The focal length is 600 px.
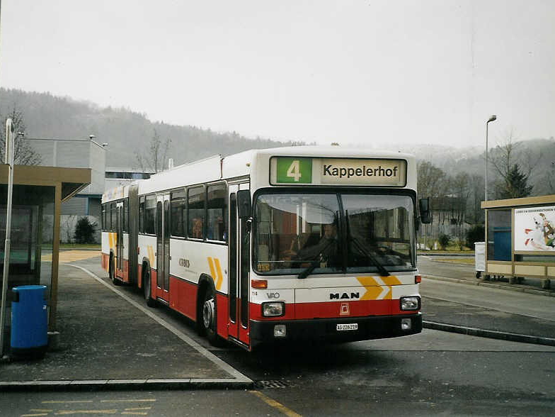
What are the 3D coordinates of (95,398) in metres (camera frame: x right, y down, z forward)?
(-1.99, 2.08, 6.59)

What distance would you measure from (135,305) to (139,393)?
758 centimetres

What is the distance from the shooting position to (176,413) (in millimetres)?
6033

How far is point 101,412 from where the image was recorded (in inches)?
240

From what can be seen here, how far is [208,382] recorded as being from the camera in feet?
23.0

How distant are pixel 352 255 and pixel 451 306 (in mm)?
7678

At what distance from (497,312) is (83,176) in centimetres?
923

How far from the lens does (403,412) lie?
242 inches

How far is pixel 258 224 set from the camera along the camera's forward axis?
7299 mm

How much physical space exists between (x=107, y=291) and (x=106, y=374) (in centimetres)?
997

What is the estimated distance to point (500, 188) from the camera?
23.3m

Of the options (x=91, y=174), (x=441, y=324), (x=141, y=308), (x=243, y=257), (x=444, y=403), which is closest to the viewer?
(x=444, y=403)

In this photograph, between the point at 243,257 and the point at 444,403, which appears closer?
the point at 444,403

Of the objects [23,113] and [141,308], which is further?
[141,308]

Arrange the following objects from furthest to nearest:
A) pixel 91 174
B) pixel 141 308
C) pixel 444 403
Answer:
pixel 141 308
pixel 91 174
pixel 444 403

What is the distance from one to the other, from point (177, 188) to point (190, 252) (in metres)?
1.60

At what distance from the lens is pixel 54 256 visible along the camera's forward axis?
9464mm

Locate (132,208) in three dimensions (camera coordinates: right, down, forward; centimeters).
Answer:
(-371, -1, 1536)

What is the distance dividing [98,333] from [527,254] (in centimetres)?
1331

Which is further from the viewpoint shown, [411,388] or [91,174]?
[91,174]

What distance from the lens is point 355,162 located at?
769 centimetres

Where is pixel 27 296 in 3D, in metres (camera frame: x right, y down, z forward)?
(-3.38, 1.19, 8.13)

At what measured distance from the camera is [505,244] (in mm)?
21159
